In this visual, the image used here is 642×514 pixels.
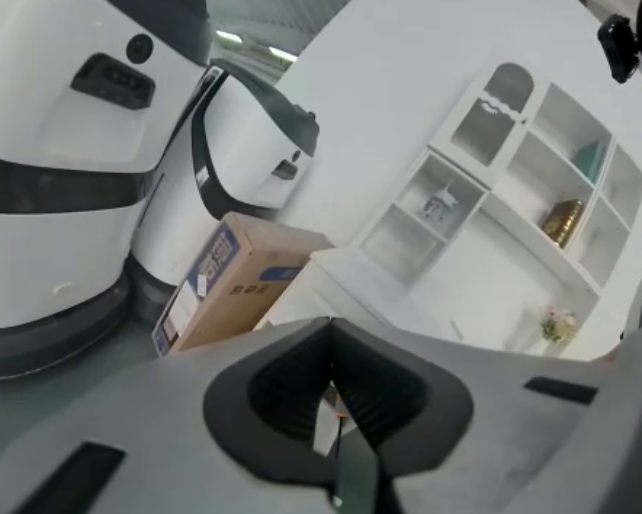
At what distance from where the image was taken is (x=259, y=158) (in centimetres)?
68.6

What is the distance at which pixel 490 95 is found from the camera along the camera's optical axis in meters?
0.584

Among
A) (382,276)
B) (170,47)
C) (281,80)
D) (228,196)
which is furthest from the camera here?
(281,80)

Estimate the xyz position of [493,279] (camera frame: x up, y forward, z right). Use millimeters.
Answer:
(-141, 887, 808)

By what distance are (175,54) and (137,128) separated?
17.7 cm

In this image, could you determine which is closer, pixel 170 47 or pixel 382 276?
pixel 170 47

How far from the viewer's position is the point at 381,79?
3.109ft

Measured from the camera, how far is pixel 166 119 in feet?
1.306

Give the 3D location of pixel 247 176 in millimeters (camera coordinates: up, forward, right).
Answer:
(272, 702, -258)

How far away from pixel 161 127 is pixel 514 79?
4.260ft

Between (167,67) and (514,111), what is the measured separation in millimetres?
1148

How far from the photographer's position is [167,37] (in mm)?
229

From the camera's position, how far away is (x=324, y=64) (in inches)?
41.92

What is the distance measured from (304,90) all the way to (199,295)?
1.295 m

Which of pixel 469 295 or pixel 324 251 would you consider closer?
pixel 324 251

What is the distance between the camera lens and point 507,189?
809 millimetres

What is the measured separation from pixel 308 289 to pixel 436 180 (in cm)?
81.0

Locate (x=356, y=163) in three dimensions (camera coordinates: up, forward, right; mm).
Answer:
(485, 1055, 186)

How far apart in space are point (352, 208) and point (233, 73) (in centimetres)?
80.2

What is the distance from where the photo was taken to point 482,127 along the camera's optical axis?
2.047ft

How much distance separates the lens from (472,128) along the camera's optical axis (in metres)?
0.640

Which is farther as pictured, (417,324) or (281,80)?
(281,80)

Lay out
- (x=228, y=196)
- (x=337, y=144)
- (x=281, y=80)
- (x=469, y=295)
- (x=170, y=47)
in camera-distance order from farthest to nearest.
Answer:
(x=281, y=80) > (x=337, y=144) > (x=469, y=295) > (x=228, y=196) > (x=170, y=47)
